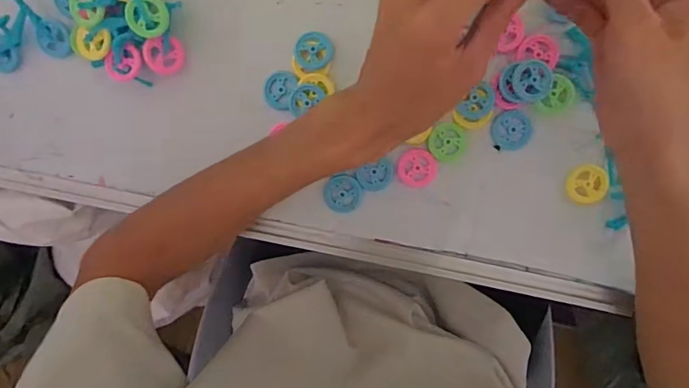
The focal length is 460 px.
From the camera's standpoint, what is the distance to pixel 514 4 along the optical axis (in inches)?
9.55

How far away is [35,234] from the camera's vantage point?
0.421 metres

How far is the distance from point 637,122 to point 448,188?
5.60 inches

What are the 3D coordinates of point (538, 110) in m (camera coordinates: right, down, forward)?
(0.146, -0.063, 0.348)

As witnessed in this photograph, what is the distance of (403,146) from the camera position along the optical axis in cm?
35.9

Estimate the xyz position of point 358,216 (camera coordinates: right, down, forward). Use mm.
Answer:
(12, 18, 374)

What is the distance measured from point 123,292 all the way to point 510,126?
0.301 m

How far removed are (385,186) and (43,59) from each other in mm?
302

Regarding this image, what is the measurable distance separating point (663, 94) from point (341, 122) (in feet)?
0.563

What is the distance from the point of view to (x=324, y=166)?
11.41 inches

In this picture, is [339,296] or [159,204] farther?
[339,296]

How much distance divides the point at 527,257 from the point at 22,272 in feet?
2.715

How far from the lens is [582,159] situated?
1.138 feet

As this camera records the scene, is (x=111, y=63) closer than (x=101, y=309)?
No

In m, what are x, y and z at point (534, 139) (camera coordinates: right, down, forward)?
(0.145, -0.041, 0.353)

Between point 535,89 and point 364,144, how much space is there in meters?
0.147

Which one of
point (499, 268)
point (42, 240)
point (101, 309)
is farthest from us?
point (42, 240)

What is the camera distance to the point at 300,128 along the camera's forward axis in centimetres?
29.7

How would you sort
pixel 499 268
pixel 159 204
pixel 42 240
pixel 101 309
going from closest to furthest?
pixel 101 309 → pixel 159 204 → pixel 499 268 → pixel 42 240

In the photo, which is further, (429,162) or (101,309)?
(429,162)

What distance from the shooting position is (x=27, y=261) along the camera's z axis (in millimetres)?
798

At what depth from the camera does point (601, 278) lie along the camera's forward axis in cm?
35.8

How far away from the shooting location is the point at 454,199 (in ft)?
1.208
